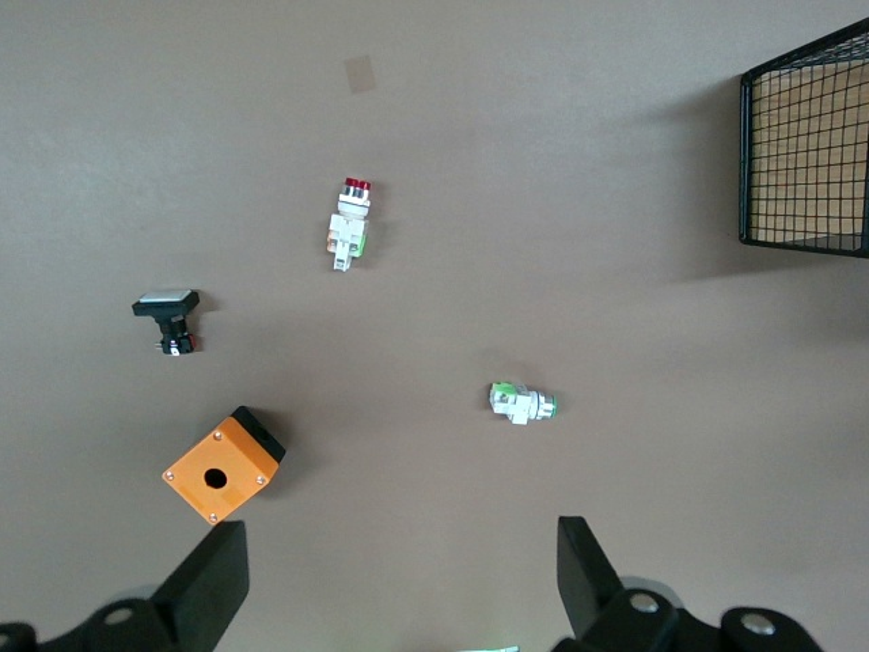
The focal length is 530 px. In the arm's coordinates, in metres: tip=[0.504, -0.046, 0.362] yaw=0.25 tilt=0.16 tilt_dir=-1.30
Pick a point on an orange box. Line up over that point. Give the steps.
Orange box: at (234, 462)
Where the gripper would land: (426, 304)
Error right in the picture ~ -0.182 m
Error up in the picture ~ -0.132 m
Picture right, in the arm's axes = (cos(yaw), sin(yaw)) = (cos(0.25), sin(0.25)) = (0.969, 0.247)
Picture up, in the arm's axes = (-sin(yaw), cos(yaw)) = (-0.247, 0.969)
Move = error right * picture right + error up * picture up = -0.182 * (0.969, 0.247) + (-0.132) * (-0.247, 0.969) = (-0.144, -0.173) m
Goal = tip + move = (0.504, -0.046) + (-0.144, -0.173) = (0.360, -0.219) m
Length of the move = sqrt((-0.144)**2 + (-0.173)**2) = 0.225 m
Lined up to begin with (within 0.02 m)? 0.225 >= 0.02, so no
